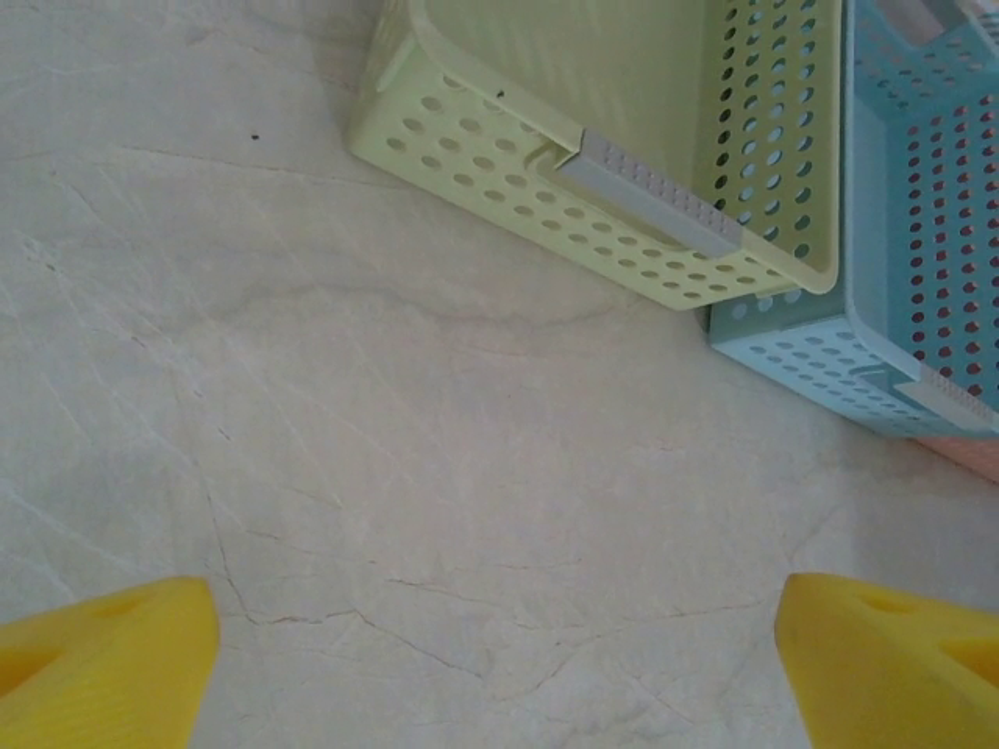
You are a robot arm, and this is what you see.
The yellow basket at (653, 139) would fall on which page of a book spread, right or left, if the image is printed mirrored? left
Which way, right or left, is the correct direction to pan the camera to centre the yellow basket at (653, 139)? right
